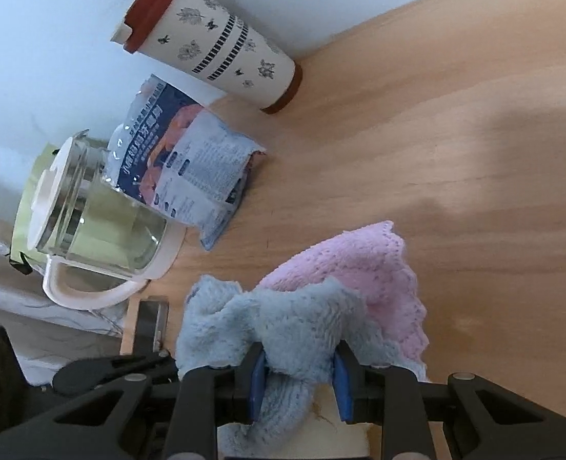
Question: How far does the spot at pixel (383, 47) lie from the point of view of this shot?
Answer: 293 mm

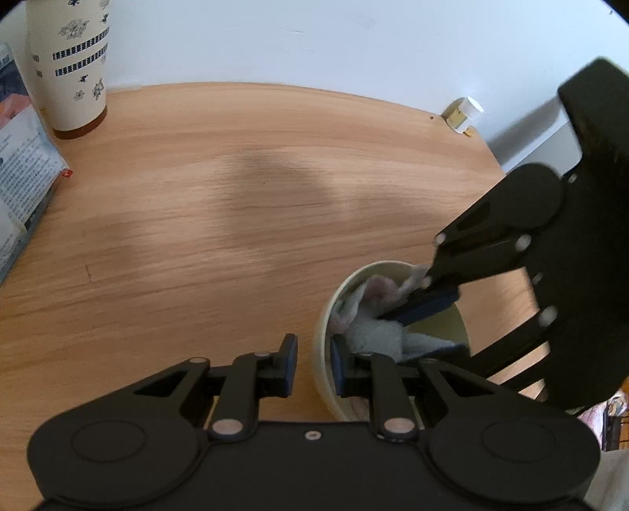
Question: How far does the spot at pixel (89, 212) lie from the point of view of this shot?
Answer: 177 mm

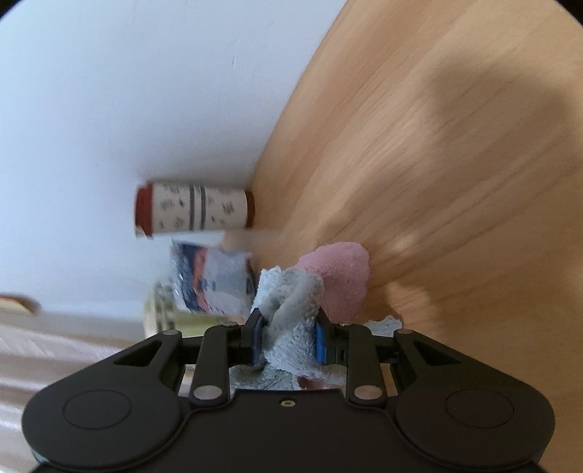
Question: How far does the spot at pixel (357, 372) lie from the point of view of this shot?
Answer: 65 mm

